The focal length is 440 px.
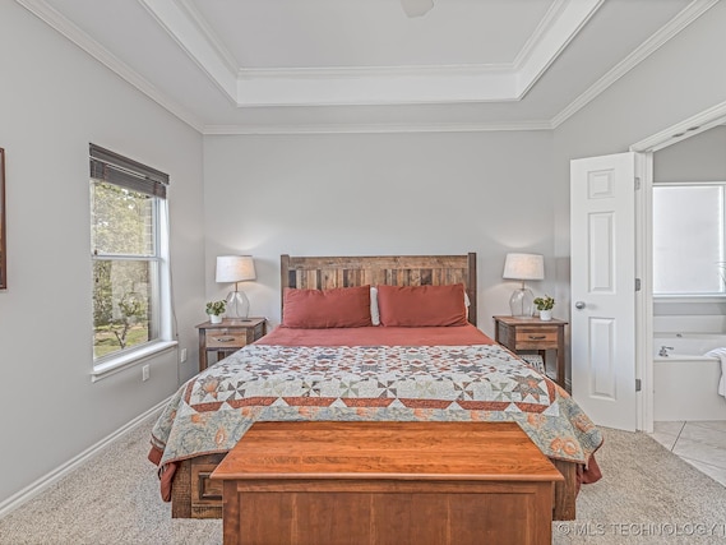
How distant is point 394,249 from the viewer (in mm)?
4482

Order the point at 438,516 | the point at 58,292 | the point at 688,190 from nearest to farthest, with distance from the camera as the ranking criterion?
the point at 438,516 → the point at 58,292 → the point at 688,190

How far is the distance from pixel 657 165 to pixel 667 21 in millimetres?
2138

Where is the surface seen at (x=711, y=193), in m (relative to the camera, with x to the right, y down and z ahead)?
(3.56, -0.81, 4.34)

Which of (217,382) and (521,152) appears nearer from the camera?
(217,382)

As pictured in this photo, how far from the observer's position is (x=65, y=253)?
8.84 feet

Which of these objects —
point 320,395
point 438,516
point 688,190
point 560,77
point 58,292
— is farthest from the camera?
point 688,190

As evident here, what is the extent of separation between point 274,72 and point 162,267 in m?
1.95

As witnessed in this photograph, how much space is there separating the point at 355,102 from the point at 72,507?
11.2 feet

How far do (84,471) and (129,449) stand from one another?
1.05 feet

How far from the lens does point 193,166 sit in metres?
4.36

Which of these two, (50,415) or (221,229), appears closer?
(50,415)

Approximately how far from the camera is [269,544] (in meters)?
1.58

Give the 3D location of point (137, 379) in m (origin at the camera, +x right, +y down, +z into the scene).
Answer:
(-1.69, 0.81, 3.37)

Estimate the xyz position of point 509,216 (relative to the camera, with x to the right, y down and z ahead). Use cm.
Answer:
(150, -57, 442)

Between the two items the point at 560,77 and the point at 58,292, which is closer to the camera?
the point at 58,292

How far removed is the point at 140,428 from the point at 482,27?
12.6 ft

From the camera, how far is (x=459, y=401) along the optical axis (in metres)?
2.16

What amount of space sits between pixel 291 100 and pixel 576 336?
3154 mm

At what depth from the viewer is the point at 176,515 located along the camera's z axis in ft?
7.14

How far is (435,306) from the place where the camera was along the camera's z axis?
12.5 ft

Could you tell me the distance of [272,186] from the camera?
4545 mm

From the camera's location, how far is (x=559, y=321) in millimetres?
3934
